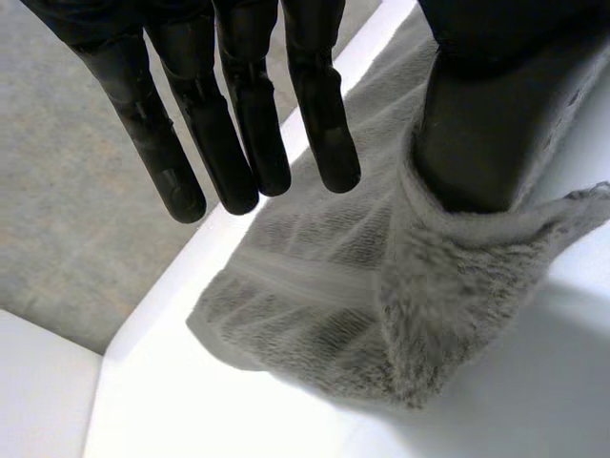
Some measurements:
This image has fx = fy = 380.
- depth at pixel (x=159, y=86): 591 millimeters
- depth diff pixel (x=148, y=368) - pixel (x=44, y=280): -141 millimeters
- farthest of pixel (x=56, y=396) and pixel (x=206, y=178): pixel (x=206, y=178)
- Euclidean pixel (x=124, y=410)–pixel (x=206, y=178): 376 millimeters
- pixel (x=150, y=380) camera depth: 421 millimeters
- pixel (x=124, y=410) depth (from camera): 422 millimeters
